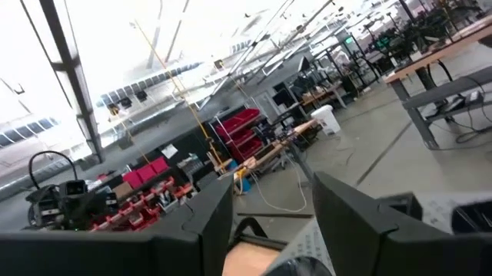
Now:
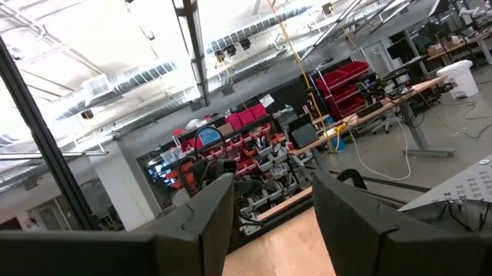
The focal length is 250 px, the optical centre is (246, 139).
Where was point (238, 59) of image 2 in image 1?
[135, 111]
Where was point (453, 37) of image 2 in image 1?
[317, 87]
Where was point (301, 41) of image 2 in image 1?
[199, 91]
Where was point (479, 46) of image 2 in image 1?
[334, 94]
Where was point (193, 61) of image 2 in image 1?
[79, 117]
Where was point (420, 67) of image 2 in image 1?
[300, 111]
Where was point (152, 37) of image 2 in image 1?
[21, 91]
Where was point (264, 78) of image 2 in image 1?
[165, 128]
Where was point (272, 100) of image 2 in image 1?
[175, 150]
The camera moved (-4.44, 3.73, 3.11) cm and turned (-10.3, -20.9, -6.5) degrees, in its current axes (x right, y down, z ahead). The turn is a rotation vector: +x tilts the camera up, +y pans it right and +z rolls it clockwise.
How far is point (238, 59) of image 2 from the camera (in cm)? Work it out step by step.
Match in image 1: (135, 111)
Lens distortion: small
Corrected for the turn = (135, 111) rotated by (10.3, 20.9, 6.5) degrees = (237, 61)
Disparity in y = 61 - 59 = 2 px, too small to triangulate
Estimated depth ~ 467.8 cm
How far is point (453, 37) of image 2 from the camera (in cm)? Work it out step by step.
Match in image 1: (317, 87)
Lens distortion: small
Corrected for the turn = (317, 87) rotated by (10.3, 20.9, 6.5) degrees = (452, 37)
Disparity in x = 452 - 453 = -1 px, too small to triangulate
Estimated depth ~ 479.6 cm
